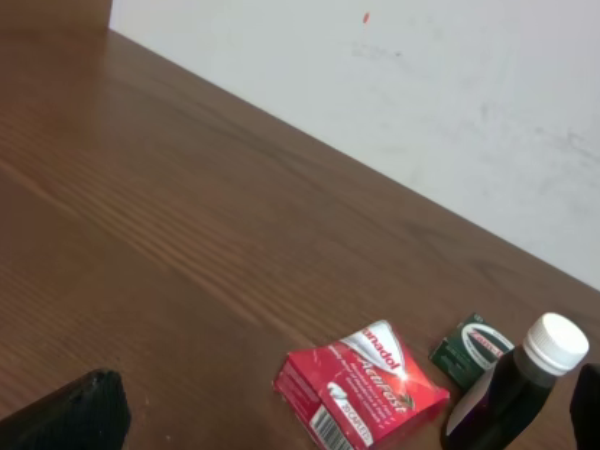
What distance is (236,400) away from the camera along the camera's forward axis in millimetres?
282

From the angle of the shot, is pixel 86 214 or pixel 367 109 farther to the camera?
pixel 367 109

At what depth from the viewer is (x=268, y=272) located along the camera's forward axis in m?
0.388

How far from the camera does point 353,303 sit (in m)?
0.392

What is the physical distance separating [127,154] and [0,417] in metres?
0.283

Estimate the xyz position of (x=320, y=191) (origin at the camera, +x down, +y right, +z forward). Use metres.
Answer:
(-0.038, 0.024, 0.534)

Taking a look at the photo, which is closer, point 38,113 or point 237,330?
point 237,330

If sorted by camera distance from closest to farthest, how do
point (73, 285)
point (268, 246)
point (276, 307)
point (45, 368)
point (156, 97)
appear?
1. point (45, 368)
2. point (73, 285)
3. point (276, 307)
4. point (268, 246)
5. point (156, 97)

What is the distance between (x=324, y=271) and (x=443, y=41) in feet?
1.042

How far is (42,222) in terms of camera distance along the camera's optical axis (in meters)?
0.352

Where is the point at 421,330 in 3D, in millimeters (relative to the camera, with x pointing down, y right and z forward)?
(89, 103, 390)

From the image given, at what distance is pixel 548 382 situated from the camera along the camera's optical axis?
9.88 inches

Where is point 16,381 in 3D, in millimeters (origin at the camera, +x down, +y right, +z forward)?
(80, -145, 251)

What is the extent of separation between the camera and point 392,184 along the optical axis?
618mm

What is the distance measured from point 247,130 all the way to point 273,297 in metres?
0.297

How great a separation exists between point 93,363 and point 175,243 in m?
0.126

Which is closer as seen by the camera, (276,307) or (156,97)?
(276,307)

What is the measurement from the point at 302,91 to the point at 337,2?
12.2 cm

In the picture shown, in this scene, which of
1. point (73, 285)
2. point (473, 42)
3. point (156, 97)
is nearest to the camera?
point (73, 285)

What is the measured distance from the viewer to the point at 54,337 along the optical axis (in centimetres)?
27.8

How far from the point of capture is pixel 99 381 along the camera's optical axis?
3.51 inches

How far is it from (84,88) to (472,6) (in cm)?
44.4

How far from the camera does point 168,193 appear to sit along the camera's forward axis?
43.4cm
